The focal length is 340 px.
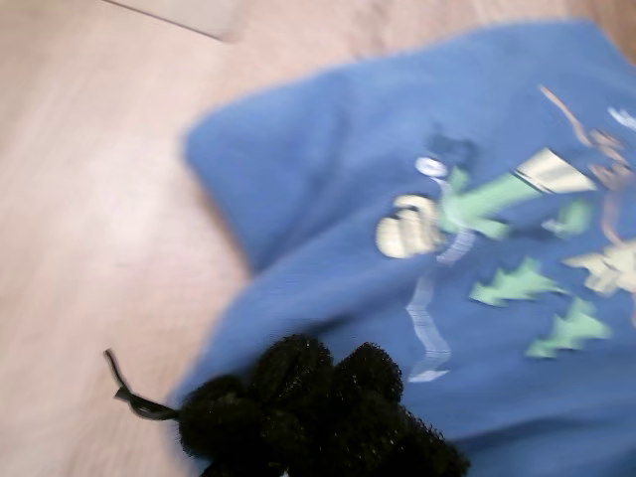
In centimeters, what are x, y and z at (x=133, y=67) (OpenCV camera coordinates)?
(-9.1, -8.4, 17.5)

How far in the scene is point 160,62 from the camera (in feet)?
0.583

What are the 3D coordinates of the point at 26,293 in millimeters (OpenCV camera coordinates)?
(-115, 24, 138)

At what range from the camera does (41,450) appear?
123 mm

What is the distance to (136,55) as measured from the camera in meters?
0.176

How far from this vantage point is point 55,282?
141mm

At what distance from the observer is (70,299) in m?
0.140

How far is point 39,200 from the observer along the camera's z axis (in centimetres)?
14.9

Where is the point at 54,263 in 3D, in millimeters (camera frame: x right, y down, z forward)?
(-107, 12, 143)

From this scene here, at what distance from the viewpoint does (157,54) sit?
178 mm

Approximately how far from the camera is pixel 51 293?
13.9 cm

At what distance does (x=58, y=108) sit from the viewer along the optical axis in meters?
0.162
